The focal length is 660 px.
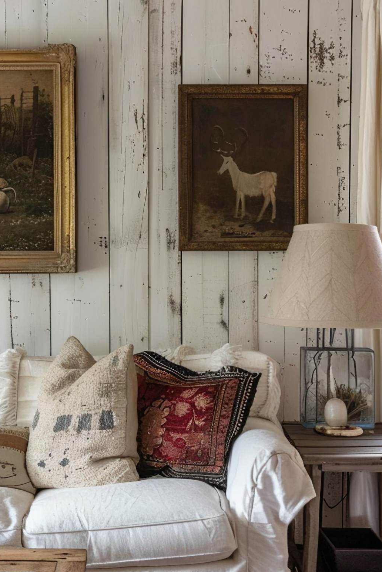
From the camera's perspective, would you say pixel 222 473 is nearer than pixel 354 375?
Yes

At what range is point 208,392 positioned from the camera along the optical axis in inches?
88.3

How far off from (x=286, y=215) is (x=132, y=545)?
150 centimetres

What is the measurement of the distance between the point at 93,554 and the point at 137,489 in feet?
0.78

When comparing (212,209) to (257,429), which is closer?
(257,429)

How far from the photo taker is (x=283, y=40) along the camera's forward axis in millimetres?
2823

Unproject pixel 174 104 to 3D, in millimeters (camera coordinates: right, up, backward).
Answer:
(-72, 750, -2793)

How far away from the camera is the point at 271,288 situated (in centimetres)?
279

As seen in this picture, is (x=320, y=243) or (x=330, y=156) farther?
(x=330, y=156)

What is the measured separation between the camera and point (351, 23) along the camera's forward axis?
2.84m

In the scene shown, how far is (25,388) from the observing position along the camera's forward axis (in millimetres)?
2431

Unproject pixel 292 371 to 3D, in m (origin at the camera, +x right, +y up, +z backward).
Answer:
(0.42, -0.36, -2.80)

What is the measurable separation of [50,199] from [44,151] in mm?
197

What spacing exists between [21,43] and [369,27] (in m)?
1.42

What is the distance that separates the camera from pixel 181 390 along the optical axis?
7.49 ft

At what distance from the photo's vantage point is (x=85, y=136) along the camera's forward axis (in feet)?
9.09

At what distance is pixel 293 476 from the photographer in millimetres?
1883

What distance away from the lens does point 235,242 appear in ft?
9.06

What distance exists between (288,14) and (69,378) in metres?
1.75

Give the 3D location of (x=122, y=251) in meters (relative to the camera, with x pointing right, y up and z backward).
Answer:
(-0.29, 0.14, -2.77)

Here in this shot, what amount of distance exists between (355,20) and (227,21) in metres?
0.53
